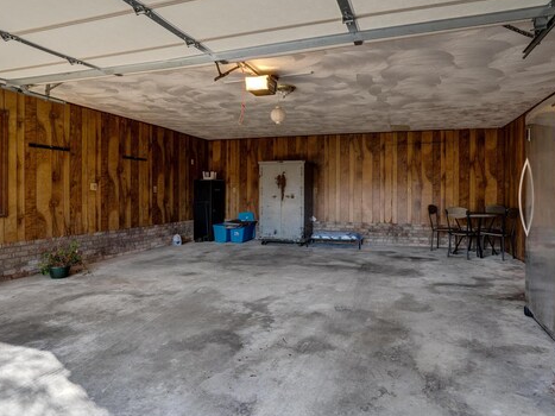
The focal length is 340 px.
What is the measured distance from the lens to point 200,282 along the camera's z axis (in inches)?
176

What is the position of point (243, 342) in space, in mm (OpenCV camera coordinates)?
(-256, 1033, 2657)

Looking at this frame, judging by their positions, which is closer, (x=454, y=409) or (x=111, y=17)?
(x=454, y=409)

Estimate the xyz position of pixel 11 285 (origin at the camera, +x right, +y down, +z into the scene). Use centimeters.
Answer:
(-327, 96, 444)

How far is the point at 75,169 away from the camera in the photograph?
565cm

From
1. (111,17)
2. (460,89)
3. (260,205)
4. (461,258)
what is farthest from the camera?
(260,205)

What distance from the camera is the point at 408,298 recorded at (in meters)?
3.69

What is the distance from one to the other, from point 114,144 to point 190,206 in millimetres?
2469

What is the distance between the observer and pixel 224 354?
8.10 feet

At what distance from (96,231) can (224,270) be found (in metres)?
2.47

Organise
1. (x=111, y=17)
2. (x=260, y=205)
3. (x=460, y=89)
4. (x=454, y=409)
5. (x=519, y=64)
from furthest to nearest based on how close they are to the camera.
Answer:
1. (x=260, y=205)
2. (x=460, y=89)
3. (x=519, y=64)
4. (x=111, y=17)
5. (x=454, y=409)

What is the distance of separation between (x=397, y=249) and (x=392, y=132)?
2612mm

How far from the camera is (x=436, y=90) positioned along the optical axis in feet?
15.0

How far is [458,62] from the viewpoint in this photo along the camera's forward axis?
3503 mm

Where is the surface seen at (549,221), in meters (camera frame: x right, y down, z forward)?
(2.11, 0.11, 2.53)

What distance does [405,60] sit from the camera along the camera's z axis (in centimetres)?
347

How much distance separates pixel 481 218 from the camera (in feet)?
20.4

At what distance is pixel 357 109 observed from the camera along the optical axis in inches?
225

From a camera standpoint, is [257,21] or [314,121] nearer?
[257,21]

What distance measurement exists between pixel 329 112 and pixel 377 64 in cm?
228

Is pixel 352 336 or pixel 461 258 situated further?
pixel 461 258

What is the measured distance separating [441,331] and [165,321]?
239 centimetres

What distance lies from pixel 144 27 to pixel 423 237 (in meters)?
6.64
